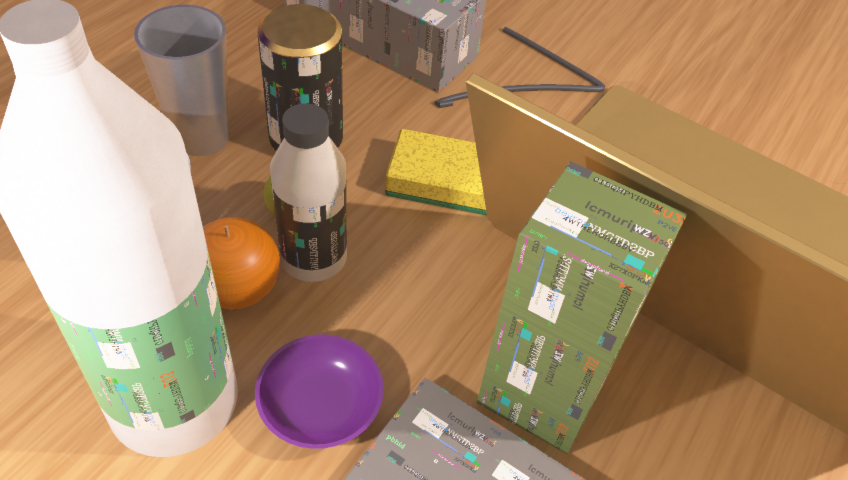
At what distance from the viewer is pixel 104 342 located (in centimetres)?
42.5

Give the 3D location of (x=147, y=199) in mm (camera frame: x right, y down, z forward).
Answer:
(-124, -18, 366)

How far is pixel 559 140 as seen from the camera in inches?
18.83

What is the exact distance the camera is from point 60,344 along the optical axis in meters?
0.583

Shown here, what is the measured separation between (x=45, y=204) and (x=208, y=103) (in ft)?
1.073

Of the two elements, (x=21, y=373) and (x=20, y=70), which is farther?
(x=21, y=373)

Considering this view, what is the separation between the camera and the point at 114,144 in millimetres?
350

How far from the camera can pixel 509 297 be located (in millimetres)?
471

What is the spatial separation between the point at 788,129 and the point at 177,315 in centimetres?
61.6

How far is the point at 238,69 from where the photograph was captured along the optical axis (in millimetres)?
785

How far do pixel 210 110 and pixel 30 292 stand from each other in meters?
0.198

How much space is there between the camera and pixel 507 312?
482mm

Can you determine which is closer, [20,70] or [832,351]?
[20,70]

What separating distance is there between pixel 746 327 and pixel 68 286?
0.411 metres

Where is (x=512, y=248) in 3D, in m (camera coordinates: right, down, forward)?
(0.073, 0.007, 0.668)

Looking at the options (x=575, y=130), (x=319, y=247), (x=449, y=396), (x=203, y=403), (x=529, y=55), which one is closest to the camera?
(x=575, y=130)

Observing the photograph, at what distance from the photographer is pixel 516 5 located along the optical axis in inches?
34.77
